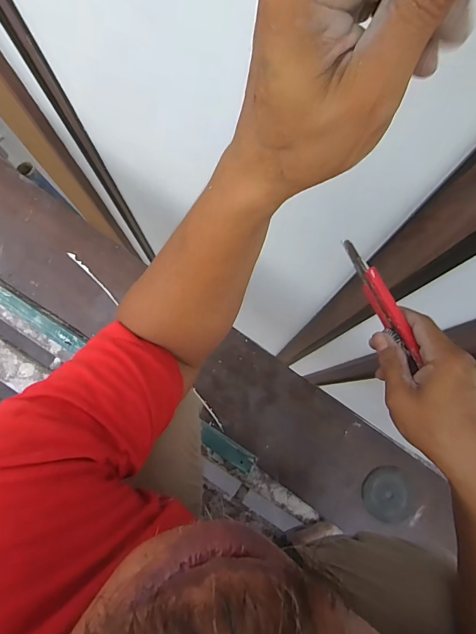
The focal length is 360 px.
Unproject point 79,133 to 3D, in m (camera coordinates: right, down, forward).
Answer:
(-0.440, -0.510, 1.001)

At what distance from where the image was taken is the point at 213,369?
2.477 ft

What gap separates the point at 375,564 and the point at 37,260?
818mm

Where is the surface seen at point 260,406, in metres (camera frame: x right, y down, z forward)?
(0.048, 0.186, 0.748)

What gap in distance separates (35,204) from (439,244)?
0.818m

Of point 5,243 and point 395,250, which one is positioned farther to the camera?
point 5,243

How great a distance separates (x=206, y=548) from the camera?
0.086 meters

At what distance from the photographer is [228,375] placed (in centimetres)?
75.6

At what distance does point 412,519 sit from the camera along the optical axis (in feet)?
2.344

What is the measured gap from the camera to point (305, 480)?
2.371 feet

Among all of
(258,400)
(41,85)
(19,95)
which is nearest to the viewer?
(258,400)

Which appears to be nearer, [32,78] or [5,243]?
[5,243]

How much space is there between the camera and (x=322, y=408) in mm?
744

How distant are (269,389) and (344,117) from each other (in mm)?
649

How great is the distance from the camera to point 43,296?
785 millimetres

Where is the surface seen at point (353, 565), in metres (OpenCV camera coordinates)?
(0.130, 0.281, 0.407)

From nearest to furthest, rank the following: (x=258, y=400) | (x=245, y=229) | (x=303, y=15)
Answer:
(x=303, y=15), (x=245, y=229), (x=258, y=400)

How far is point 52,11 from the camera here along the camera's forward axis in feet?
2.444

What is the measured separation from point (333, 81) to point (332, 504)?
29.35 inches

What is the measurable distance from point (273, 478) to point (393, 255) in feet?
1.589

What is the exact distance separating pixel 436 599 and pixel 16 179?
1020mm

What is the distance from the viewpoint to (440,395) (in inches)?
11.37

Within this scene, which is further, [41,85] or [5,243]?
[41,85]
